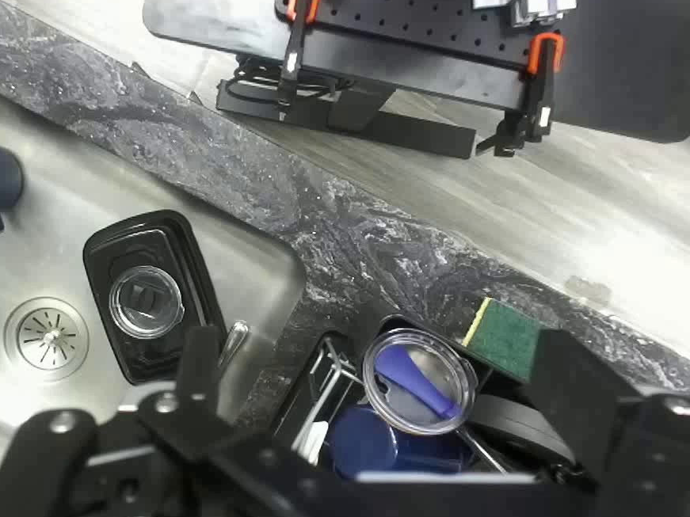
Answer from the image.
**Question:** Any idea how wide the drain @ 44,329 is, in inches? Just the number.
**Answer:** 4.4

